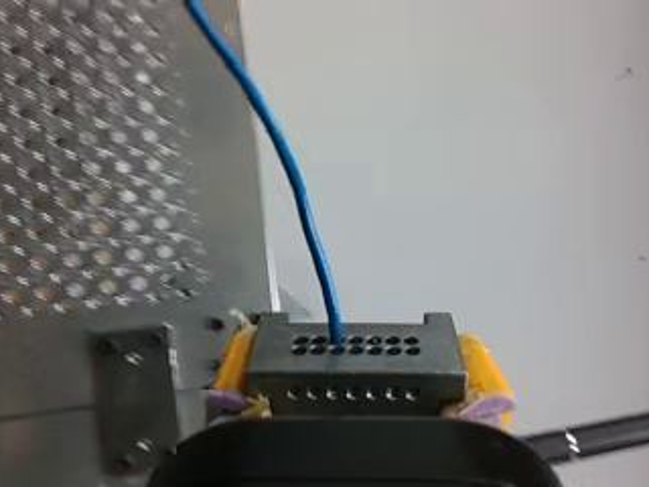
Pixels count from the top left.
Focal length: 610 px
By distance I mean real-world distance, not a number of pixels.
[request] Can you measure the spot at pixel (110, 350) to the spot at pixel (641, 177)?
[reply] 4.1ft
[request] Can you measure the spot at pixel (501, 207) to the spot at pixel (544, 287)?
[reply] 0.6ft
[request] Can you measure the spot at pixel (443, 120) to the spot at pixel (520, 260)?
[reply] 1.1ft
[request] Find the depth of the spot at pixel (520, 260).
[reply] The camera is 4.1ft from the spot at pixel (520, 260).
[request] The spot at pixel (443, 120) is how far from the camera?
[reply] Estimated at 4.0ft.
